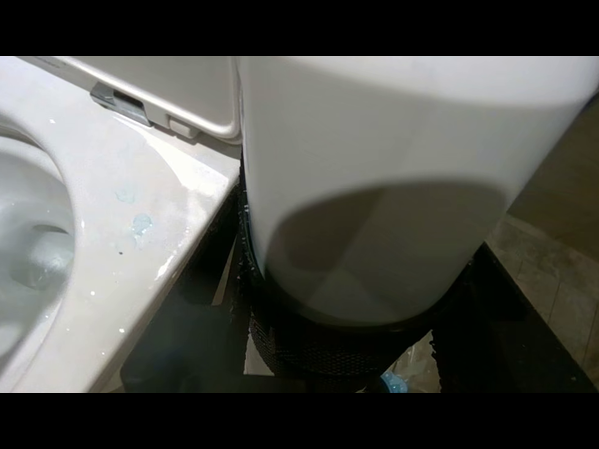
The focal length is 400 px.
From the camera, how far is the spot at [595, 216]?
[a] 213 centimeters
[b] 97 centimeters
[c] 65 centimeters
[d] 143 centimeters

[c] 65 centimeters

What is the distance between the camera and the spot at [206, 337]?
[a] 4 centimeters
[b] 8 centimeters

[b] 8 centimeters

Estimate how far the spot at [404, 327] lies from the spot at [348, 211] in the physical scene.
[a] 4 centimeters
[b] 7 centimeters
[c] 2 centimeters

[a] 4 centimeters

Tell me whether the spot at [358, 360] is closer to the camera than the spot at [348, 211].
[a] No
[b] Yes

[a] No

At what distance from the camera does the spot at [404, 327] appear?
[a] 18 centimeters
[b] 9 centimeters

[b] 9 centimeters

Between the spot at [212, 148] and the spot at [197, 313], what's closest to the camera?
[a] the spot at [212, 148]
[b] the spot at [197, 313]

[b] the spot at [197, 313]

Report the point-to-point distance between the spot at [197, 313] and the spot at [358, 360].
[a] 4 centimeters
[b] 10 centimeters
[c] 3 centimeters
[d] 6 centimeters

[a] 4 centimeters

